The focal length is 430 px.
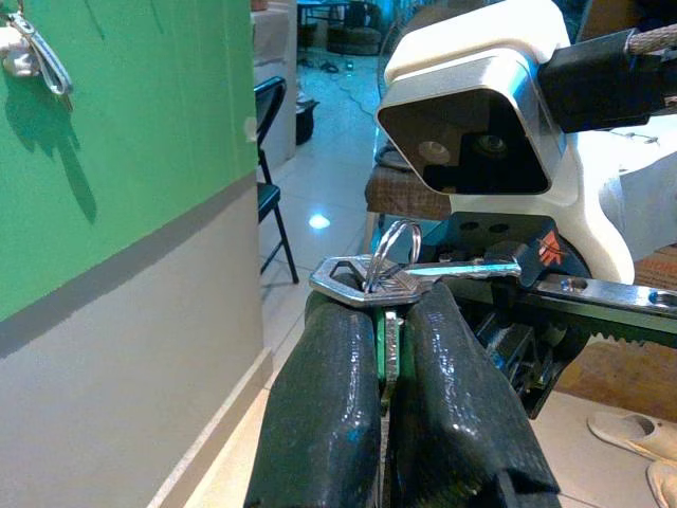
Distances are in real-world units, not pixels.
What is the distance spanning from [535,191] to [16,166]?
1.486ft

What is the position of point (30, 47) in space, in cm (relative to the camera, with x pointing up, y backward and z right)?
(17.7, -35.8, -26.6)

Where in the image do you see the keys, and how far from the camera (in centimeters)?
(371, 280), 8.8 centimeters

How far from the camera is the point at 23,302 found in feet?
1.421

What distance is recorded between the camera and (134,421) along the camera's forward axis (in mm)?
694

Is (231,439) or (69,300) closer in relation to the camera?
(69,300)

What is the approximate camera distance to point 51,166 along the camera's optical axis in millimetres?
424

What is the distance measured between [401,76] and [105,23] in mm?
459

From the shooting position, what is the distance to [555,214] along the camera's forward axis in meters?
0.146

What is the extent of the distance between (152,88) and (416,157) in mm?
500

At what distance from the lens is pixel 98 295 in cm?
54.3

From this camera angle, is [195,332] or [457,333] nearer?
[457,333]

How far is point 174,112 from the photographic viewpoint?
570 mm

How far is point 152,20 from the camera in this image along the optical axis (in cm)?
50.1

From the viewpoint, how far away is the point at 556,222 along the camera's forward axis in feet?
0.480

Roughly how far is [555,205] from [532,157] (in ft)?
0.119

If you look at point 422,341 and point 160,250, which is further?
point 160,250

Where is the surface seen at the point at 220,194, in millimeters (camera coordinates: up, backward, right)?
(109, -756, -220)
